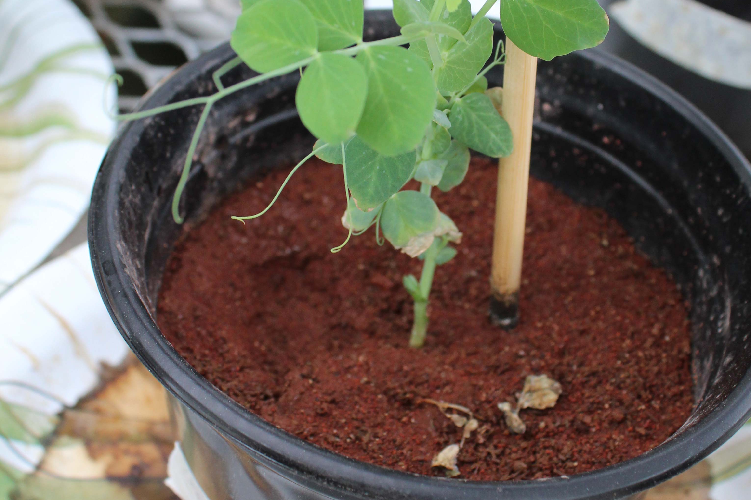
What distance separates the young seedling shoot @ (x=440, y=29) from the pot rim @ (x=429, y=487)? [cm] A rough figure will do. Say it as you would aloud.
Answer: Ten centimetres
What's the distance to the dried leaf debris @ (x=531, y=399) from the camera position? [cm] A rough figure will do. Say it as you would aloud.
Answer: Thirty-four centimetres
